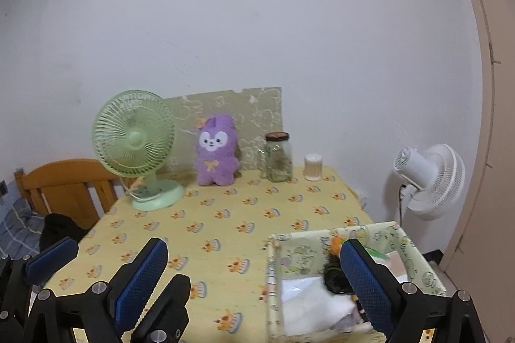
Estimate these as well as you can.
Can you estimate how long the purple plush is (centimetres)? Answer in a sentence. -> Lengthwise, the purple plush comes in at around 22 centimetres.
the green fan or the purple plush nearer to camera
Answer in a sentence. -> Weighing the green fan against the purple plush for camera distance, the nearer is the green fan.
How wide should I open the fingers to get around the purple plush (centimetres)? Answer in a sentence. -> The real width of the purple plush is roughly 12 centimetres.
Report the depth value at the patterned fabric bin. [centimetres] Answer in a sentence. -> The patterned fabric bin has a depth from the camera of 30 centimetres.
